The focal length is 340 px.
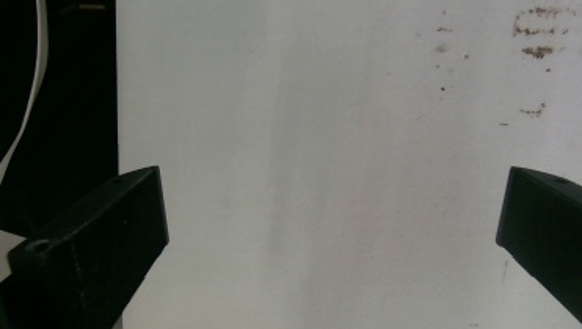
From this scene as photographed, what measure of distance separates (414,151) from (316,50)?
3.18 inches

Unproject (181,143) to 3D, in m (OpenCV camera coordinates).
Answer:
(-0.064, -0.012, 0.201)

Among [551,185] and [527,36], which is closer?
[551,185]

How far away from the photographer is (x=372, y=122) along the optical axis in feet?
0.637

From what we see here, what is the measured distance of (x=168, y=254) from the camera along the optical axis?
0.691ft

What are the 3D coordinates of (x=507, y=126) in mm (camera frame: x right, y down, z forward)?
(124, -22, 191)

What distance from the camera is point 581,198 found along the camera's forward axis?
0.071 metres

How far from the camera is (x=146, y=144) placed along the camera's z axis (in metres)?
0.202

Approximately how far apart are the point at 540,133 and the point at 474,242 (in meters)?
0.073

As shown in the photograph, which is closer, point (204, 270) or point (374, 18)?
point (374, 18)

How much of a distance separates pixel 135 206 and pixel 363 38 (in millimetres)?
154

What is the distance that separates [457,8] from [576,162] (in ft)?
0.372

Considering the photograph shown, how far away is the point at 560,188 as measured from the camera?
0.247 feet

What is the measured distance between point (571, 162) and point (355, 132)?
12.8cm

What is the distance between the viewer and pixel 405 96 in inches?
7.52

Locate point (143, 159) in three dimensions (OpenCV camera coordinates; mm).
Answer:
(-87, -3, 203)

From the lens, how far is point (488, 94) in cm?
18.9

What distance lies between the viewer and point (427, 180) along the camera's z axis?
0.198 meters

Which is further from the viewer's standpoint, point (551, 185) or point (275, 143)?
point (275, 143)

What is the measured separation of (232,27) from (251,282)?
15.2 centimetres

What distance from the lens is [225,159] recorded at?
0.201 metres

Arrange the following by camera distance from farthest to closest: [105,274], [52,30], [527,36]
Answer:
[52,30] > [527,36] > [105,274]

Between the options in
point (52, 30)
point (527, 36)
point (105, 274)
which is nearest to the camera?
point (105, 274)
